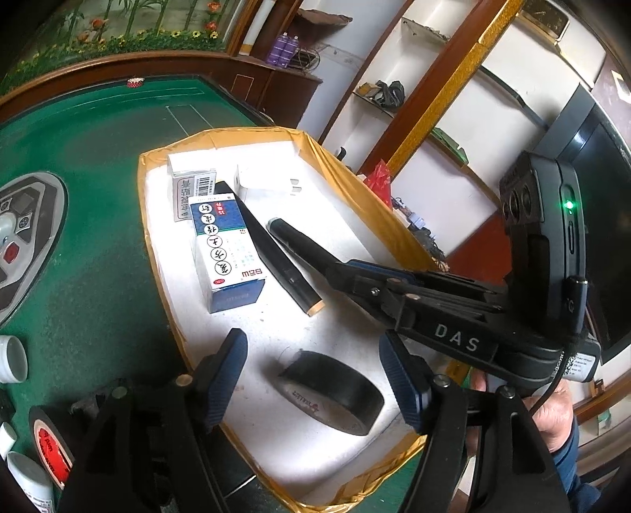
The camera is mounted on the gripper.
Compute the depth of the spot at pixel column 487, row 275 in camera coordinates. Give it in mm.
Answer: 942 millimetres
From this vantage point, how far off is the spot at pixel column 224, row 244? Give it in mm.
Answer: 136 millimetres
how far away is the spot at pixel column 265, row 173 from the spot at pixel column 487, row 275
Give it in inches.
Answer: 45.1 inches
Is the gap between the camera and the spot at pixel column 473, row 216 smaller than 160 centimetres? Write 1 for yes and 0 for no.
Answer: 1
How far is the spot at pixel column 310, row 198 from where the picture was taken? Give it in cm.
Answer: 23.3 centimetres
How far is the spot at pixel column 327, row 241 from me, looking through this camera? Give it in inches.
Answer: 8.5 inches
